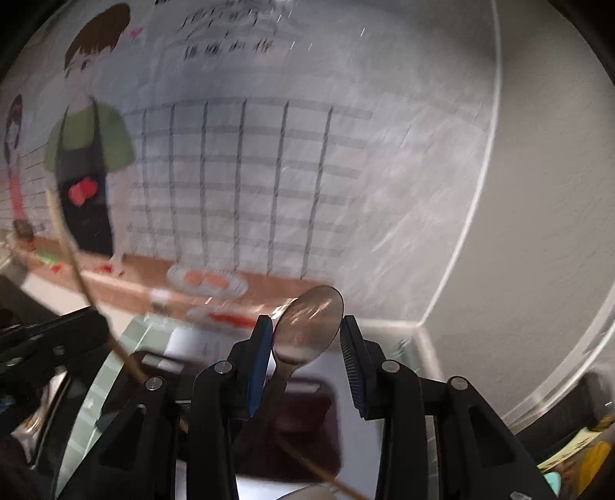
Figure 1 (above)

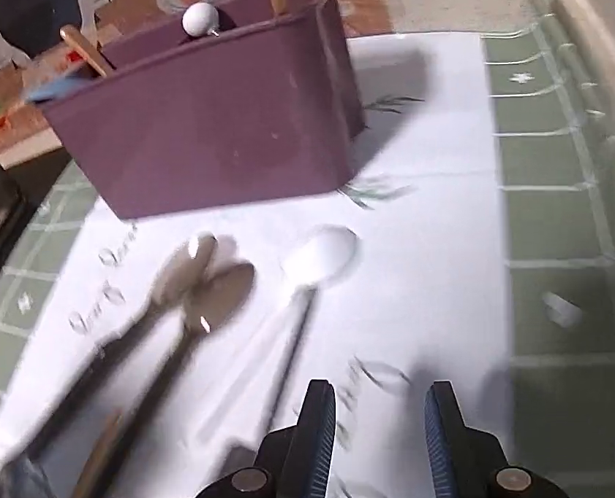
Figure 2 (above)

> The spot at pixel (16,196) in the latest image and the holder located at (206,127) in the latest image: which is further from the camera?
The spot at pixel (16,196) in the latest image
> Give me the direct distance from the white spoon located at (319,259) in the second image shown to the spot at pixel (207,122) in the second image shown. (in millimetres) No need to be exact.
93 mm
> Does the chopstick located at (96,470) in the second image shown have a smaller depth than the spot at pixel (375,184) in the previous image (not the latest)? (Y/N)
Y
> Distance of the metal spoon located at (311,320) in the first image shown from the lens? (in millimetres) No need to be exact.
123 mm
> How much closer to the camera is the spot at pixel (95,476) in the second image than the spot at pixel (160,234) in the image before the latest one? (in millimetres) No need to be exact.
76 mm
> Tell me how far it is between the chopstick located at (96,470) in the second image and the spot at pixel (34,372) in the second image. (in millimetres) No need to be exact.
99 mm
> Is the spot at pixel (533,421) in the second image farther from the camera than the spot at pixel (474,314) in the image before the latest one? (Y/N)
N
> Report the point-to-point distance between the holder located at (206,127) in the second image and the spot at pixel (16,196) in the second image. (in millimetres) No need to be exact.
301 mm
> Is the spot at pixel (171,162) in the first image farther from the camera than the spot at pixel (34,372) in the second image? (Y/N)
N
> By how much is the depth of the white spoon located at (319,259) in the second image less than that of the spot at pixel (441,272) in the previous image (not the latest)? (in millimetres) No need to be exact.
50 mm
